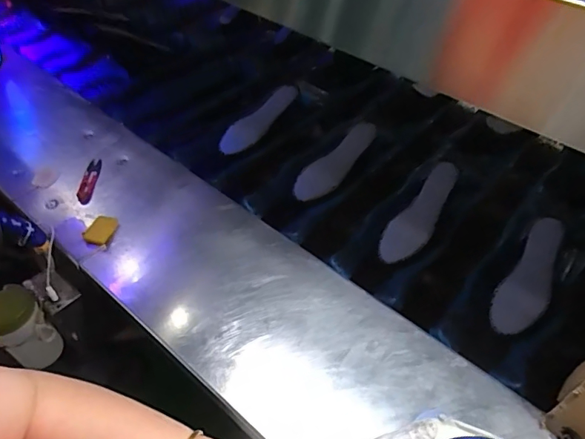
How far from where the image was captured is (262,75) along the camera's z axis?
109.7 cm

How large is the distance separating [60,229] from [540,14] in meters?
0.771

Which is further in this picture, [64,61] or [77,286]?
[64,61]

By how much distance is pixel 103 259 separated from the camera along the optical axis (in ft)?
2.181

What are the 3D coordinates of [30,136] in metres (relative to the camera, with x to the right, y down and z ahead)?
(-0.494, -0.156, 0.843)

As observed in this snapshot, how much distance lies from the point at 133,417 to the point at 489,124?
0.812 m

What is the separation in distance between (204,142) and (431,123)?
49.6 centimetres

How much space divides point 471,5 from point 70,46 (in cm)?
93.1

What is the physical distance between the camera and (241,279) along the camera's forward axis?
639 millimetres

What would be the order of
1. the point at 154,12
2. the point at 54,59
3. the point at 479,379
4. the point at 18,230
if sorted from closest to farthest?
the point at 479,379 < the point at 18,230 < the point at 54,59 < the point at 154,12

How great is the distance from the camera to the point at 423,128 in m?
0.989

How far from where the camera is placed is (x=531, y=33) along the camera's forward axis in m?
0.645

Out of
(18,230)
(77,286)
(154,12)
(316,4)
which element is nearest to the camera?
(316,4)

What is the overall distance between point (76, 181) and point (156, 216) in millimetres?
164

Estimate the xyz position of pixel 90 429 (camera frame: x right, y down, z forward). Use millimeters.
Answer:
(-141, 146, 311)

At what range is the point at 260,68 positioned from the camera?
1.096 m

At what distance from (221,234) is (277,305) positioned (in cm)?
15.5

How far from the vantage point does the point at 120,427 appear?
0.316 m

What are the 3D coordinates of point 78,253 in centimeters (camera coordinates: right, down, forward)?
(-31.8, 5.0, 66.3)

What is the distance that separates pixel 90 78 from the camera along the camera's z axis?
106.4 centimetres

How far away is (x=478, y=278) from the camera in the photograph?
0.704 metres

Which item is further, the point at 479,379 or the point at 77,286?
the point at 77,286

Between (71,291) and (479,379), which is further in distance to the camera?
(71,291)
